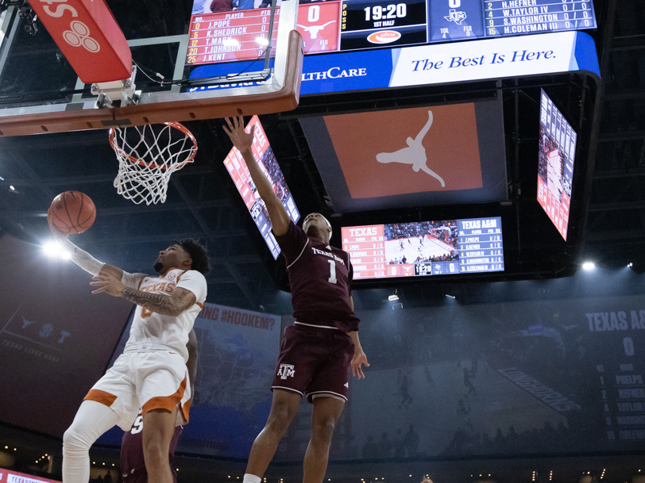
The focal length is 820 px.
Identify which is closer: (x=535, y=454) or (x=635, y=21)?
(x=635, y=21)

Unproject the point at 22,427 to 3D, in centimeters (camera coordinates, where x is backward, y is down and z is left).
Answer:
(-2254, 501, 793)

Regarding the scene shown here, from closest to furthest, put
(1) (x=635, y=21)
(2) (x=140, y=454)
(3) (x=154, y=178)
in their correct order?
(2) (x=140, y=454) → (3) (x=154, y=178) → (1) (x=635, y=21)

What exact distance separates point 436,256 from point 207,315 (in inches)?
493

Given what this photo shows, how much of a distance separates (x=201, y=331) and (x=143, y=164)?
16723 mm

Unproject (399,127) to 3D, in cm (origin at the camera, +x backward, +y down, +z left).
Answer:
(-1023, -142, -98)

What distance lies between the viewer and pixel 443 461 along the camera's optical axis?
79.3 feet

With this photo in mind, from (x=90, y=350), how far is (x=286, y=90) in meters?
18.2

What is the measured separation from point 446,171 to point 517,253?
2099 mm

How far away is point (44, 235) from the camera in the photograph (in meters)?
19.4

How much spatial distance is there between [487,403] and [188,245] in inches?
785

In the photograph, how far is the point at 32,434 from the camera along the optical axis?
22.9 meters

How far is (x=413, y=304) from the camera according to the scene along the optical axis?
25008 millimetres

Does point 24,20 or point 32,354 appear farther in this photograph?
point 32,354

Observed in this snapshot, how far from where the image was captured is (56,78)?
604cm

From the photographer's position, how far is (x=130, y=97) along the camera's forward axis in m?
5.79

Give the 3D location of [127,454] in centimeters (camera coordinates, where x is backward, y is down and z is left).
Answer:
(-563, 144, 130)

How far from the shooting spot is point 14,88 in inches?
237

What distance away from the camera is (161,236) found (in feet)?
70.3

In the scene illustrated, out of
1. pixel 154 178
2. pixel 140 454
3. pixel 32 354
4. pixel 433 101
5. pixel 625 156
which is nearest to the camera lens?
pixel 140 454

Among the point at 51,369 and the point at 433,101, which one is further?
the point at 51,369

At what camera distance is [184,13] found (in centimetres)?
1251

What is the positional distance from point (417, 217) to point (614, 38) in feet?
17.3
